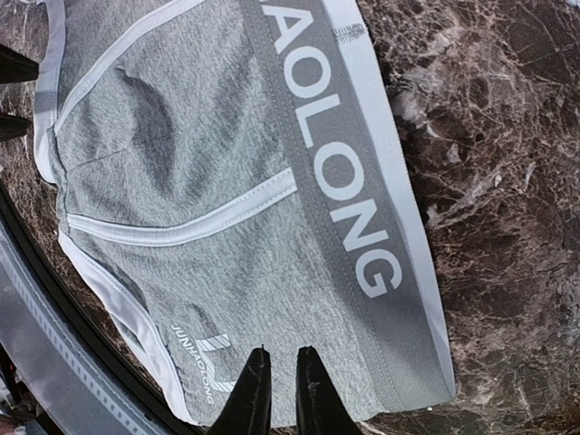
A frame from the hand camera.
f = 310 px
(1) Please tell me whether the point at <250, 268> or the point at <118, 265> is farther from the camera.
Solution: The point at <118, 265>.
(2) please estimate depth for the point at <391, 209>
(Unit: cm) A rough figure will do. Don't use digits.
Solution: Eleven centimetres.
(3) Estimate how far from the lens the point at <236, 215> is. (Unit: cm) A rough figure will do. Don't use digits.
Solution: Thirteen centimetres.
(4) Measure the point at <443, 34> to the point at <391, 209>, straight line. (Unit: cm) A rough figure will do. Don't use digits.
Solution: Seven centimetres.
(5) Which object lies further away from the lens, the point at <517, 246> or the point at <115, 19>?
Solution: The point at <115, 19>.
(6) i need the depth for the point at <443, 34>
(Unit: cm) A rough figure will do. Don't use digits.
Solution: Nine centimetres.
